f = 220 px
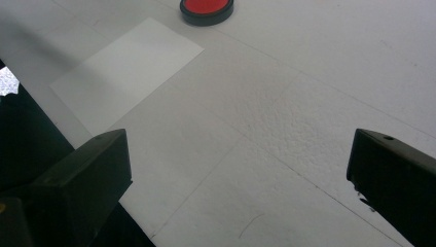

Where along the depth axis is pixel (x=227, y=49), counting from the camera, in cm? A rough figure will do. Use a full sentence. Relative to the camera, pixel (x=227, y=49) sits at a depth of 25 centimetres.
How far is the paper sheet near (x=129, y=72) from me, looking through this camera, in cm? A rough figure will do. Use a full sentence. The photo places the paper sheet near (x=129, y=72) at a depth of 25 centimetres.
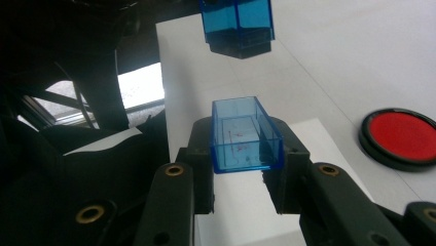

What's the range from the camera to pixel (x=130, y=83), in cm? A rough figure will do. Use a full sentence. In this image, the depth of pixel (x=130, y=83) is roughly 136 centimetres.
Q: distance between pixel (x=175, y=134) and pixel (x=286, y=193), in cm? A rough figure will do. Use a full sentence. The real-world distance between pixel (x=175, y=134) and pixel (x=286, y=193) is approximately 20 centimetres.
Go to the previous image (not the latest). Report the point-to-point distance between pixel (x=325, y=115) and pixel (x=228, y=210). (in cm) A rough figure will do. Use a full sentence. The distance separating pixel (x=325, y=115) and pixel (x=228, y=210) is roughly 12 centimetres.
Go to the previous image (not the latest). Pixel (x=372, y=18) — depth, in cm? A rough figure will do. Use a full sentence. Seen from the camera, pixel (x=372, y=18) lies at a depth of 25 centimetres.
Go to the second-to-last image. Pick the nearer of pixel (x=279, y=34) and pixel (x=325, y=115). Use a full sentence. Out of pixel (x=279, y=34) and pixel (x=325, y=115), closest to the camera is pixel (x=325, y=115).
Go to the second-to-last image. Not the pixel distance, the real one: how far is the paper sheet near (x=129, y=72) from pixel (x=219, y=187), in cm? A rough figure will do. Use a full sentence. The distance separating the paper sheet near (x=129, y=72) and pixel (x=219, y=187) is roughly 16 centimetres.
